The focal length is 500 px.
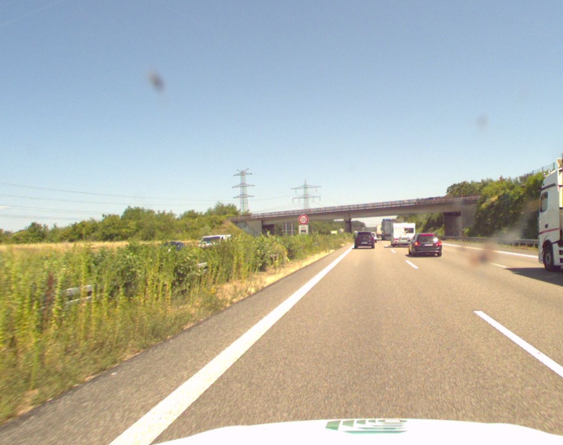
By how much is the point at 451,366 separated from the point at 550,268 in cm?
1554

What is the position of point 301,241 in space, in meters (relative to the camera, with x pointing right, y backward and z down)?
(1.67, -34.82, 1.33)

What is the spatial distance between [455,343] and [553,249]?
13.2 metres

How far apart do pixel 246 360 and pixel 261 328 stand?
2023mm

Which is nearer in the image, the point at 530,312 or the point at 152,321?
the point at 152,321

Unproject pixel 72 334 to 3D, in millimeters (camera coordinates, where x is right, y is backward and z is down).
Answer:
(-2546, -6819, 1401)

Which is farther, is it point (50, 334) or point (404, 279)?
point (404, 279)

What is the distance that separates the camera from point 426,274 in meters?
17.6

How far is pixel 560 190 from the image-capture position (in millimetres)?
16185

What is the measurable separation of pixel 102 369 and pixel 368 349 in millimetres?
3142

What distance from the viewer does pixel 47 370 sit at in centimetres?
579

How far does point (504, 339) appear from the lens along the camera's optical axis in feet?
21.5

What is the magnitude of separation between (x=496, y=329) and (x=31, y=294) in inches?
250

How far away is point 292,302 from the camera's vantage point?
37.2ft

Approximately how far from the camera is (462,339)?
6718mm

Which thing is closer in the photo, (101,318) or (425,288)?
(101,318)

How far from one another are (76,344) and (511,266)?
18.1m

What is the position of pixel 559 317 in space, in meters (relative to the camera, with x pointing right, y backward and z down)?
(4.83, -8.04, 1.62)

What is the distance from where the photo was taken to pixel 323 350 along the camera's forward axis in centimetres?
657

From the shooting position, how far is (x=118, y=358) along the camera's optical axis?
21.1 ft

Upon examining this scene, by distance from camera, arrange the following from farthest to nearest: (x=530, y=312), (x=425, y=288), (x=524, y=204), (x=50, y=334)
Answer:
1. (x=524, y=204)
2. (x=425, y=288)
3. (x=530, y=312)
4. (x=50, y=334)

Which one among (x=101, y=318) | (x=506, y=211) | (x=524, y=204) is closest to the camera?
(x=101, y=318)

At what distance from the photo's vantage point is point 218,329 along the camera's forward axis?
27.6 ft
